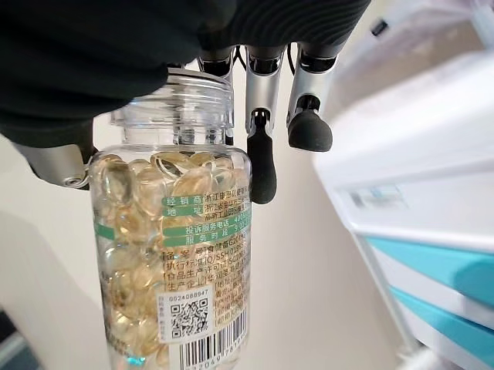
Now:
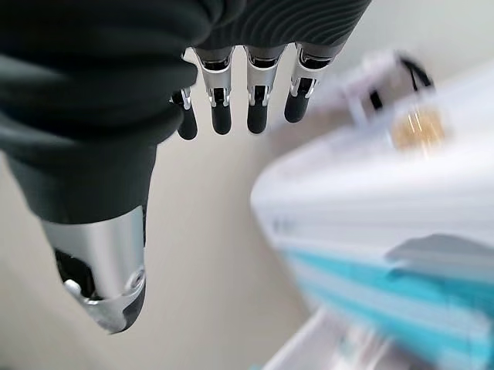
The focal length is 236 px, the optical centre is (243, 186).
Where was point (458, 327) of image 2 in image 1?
out of view
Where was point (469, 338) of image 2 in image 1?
out of view
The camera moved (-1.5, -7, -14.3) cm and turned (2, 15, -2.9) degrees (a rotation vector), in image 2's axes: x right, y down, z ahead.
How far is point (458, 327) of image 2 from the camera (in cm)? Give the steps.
Same point in image 1: out of view, so can't triangulate
Estimated depth ≈ 22.1 cm
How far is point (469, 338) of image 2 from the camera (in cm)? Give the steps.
Same point in image 1: out of view, so can't triangulate
Estimated depth ≈ 22.2 cm
